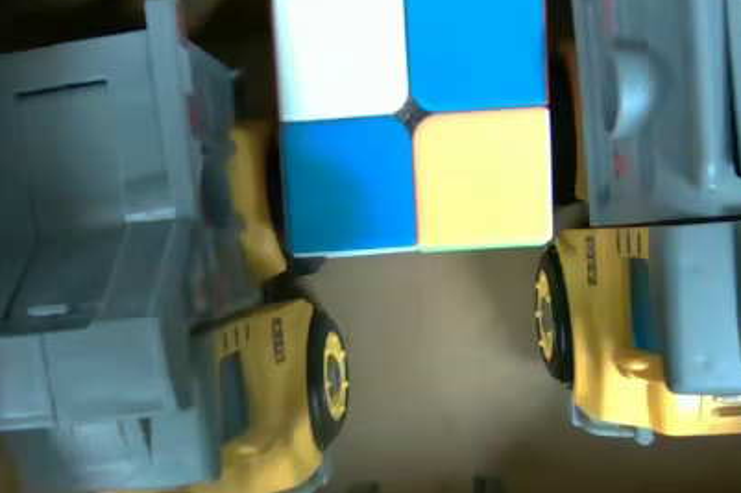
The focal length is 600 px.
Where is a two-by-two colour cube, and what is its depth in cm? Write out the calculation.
Location: (409, 52)
Edges: (280, 120), (546, 104)
Apparent size = √((546 − 280)² + (120 − 104)²) = 266 px
Real size ≈ 4.9 cm
Distance = focal length × real size / apparent size = 600 × 4.9 / 266 = 11.1 cm
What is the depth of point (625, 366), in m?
0.114
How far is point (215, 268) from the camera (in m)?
0.108
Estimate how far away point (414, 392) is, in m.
0.168
